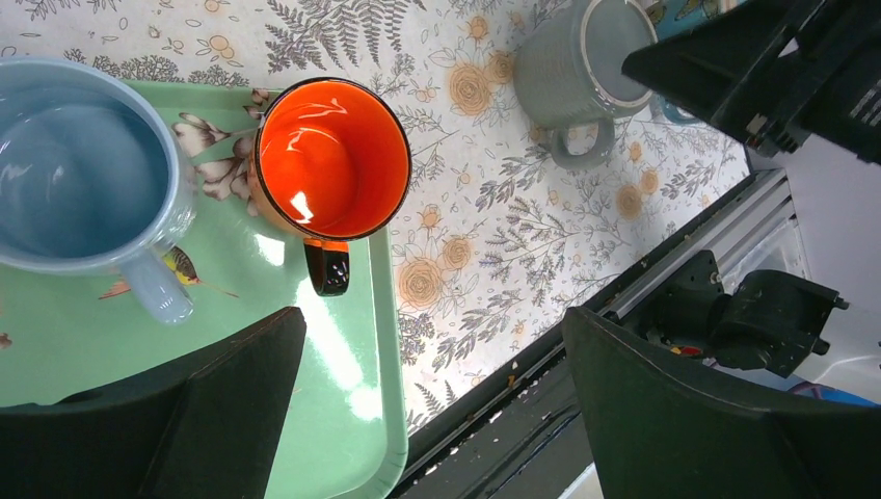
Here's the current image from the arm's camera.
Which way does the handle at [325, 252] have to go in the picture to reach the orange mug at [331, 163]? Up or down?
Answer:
up
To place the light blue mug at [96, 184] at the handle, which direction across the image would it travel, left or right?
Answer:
right
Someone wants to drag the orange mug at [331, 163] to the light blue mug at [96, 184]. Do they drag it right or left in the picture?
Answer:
left
